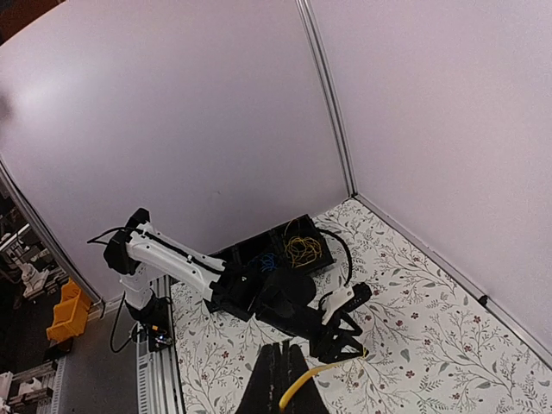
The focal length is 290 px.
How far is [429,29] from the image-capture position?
41.2 centimetres

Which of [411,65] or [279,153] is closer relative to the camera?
[411,65]

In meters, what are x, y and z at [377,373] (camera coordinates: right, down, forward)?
(0.201, 0.339, 0.500)

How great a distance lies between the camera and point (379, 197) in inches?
36.03

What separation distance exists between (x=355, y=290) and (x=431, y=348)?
252 mm

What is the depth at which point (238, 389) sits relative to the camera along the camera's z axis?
1.836 ft

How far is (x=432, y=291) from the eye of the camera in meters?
0.61

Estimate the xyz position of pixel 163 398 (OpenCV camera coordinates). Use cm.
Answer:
(-27.7, 47.1, 57.1)

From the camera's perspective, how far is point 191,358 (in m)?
0.66

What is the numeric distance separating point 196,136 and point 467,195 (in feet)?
2.35

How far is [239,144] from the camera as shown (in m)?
0.87

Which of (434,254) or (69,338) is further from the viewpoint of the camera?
(69,338)

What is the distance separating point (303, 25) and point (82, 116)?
2.265ft

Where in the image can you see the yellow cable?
(298, 383)

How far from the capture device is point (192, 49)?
702 millimetres

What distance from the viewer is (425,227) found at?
2.371ft

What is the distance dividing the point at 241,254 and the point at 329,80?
0.59 metres
